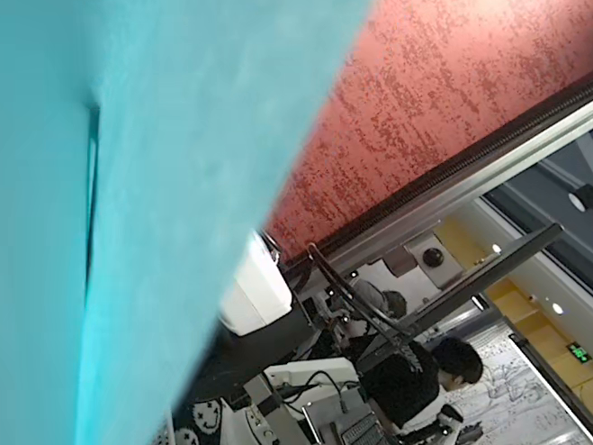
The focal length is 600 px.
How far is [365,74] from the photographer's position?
2.576 ft

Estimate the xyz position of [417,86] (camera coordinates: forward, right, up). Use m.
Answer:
(0.808, 0.130, 0.152)

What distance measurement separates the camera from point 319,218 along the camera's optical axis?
2.828 ft

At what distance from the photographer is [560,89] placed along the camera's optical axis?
0.849 meters

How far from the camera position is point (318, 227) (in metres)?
0.869

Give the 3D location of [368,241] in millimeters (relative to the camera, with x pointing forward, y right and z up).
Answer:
(858, 79, -21)

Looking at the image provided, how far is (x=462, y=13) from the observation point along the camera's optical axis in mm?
776

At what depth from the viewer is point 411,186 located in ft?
2.851

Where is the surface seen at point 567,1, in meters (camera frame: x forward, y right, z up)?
(0.795, 0.272, 0.228)

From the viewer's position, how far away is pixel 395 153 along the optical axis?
0.844 metres

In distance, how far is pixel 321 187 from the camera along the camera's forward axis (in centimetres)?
84.2

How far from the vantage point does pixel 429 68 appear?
2.625 ft
